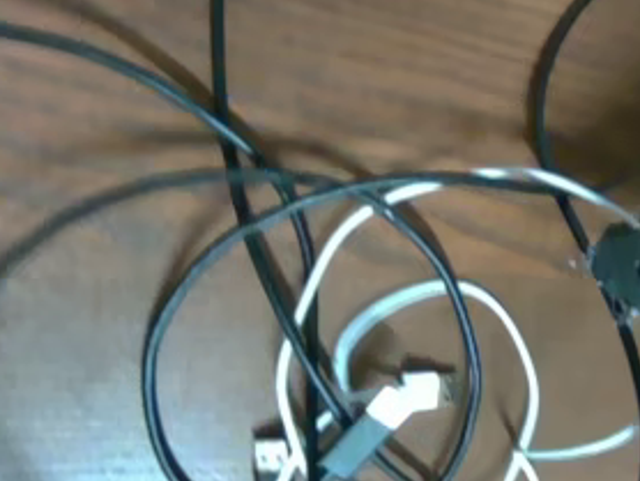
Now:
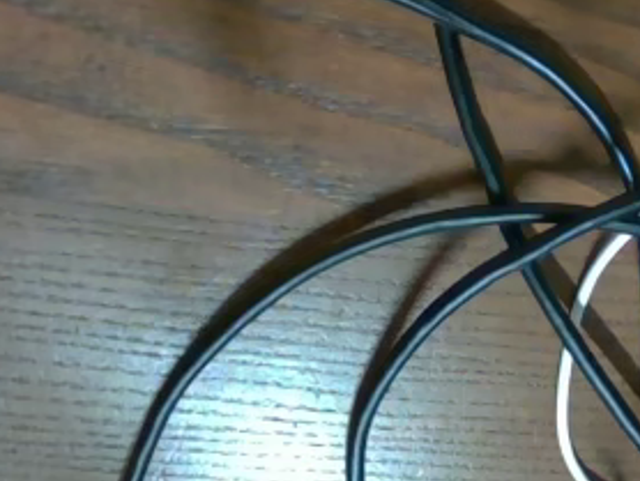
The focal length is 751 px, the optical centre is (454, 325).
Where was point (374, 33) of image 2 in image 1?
[107, 118]
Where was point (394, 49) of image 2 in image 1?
[122, 128]
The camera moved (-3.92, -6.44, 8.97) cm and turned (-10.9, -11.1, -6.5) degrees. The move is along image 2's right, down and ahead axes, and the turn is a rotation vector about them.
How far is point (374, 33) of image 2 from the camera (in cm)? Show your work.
Match in image 1: (107, 118)
Lens distortion: small
Without the rotation = (107, 118) rotated by (10.9, 11.1, 6.5) degrees = (285, -58)
Disparity in y = -58 - 33 = -91 px
Pixels from centre = -58 - 325 = -383 px
Depth = (focal length * move down - pixels from centre * move ahead) / disparity = (751 * (-6.44) - (-383) * 8.97) / (-91) = (-4836.44 - (-3435.51)) / (-91) = -1400.93 / (-91) = 15.4 cm
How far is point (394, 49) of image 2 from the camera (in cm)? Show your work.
Match in image 1: (122, 128)
Lens distortion: small
Without the rotation = (122, 128) rotated by (10.9, 11.1, 6.5) degrees = (299, -46)
Disparity in x = 299 - 394 = -95 px
Pixels from centre = 299 - 454 = -155 px
Depth = (focal length * move right - pixels from centre * move ahead) / disparity = (751 * (-3.92) - (-155) * 8.97) / (-95) = (-2943.92 - (-1390.35)) / (-95) = -1553.57 / (-95) = 16.4 cm
